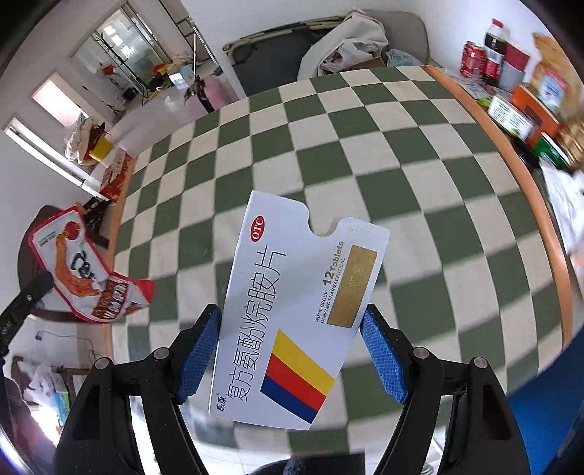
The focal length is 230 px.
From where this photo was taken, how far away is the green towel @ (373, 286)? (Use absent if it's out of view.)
absent
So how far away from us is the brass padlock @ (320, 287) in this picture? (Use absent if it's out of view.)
absent
30 in — is the surface at (387, 203) closer than that to the camera?
yes
Is the white medicine box @ (292, 314) or is the surface at (397, 189) the farther one from the camera? (Use absent if it's out of view.)
the surface at (397, 189)
Length of the straight line joining the surface at (458, 181) and the surface at (434, 84)?
approx. 11.9 in
